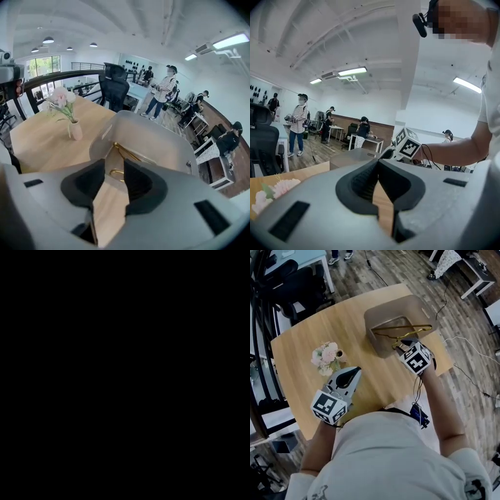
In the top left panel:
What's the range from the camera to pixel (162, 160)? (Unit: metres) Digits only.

0.402

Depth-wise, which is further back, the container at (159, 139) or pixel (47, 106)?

container at (159, 139)

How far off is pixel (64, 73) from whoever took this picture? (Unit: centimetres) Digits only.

55.7

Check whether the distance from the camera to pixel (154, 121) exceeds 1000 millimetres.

Yes

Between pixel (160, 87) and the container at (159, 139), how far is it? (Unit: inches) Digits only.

73.4

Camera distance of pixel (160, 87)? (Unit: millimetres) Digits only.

1707

